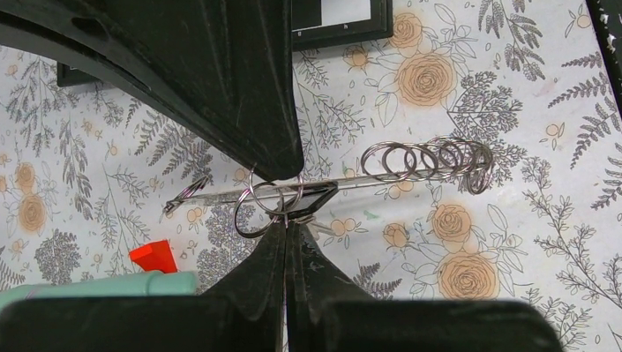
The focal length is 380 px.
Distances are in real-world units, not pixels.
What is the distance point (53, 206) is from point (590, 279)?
470 mm

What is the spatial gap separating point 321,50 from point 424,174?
12.7cm

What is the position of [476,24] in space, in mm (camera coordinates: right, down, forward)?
(118, -108, 275)

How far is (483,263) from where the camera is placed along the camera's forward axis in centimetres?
26.7

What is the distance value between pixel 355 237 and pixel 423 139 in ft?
0.292

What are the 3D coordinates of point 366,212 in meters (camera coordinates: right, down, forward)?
(0.042, 0.028, 0.291)

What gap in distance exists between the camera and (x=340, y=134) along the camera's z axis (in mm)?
300

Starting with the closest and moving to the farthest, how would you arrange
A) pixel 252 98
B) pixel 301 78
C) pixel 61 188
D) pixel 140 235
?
1. pixel 252 98
2. pixel 301 78
3. pixel 140 235
4. pixel 61 188

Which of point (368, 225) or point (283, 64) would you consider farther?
point (368, 225)

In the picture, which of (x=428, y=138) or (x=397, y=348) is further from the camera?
(x=428, y=138)

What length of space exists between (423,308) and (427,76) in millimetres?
274

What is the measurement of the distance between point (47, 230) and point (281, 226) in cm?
36.4

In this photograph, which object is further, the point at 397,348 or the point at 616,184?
the point at 616,184

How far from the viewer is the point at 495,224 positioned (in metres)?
0.266

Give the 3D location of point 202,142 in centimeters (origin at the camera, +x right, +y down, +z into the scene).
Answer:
(-9.6, -3.0, 33.4)

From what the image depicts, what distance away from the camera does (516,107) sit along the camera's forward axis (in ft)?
0.870

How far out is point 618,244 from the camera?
0.245m

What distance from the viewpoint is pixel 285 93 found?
5.25 inches

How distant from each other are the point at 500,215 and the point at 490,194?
1.6cm

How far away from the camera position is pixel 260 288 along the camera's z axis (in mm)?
81

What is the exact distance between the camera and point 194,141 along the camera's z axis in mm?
336

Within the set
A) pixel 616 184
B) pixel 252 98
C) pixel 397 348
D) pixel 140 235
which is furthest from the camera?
pixel 140 235

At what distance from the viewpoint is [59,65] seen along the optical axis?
357mm
